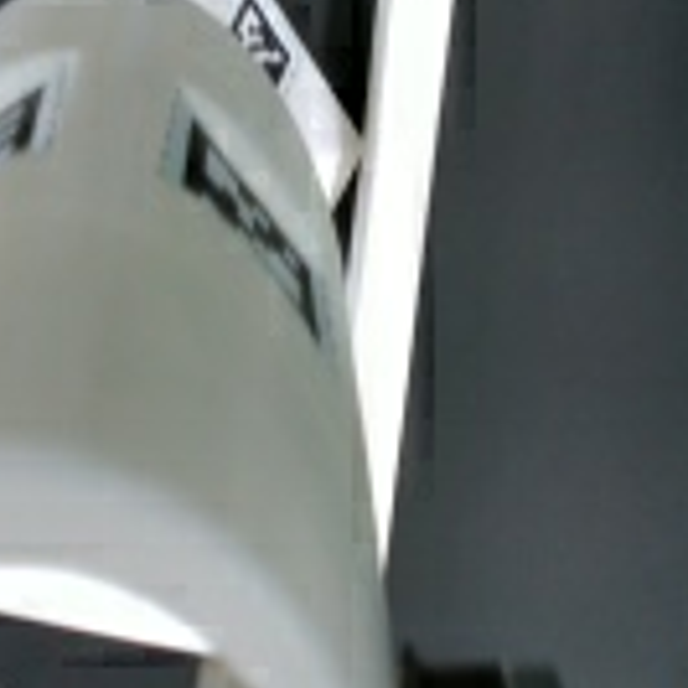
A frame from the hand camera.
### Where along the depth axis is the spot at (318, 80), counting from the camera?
It's about 29.2 cm away.

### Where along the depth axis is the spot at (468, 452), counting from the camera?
It's about 33.3 cm away.

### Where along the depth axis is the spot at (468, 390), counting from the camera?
It's about 32.8 cm away.

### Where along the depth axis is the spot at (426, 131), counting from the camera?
It's about 27.9 cm away.

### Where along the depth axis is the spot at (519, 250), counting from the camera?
It's about 32.2 cm away.

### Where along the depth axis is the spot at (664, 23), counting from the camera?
It's about 31.5 cm away.

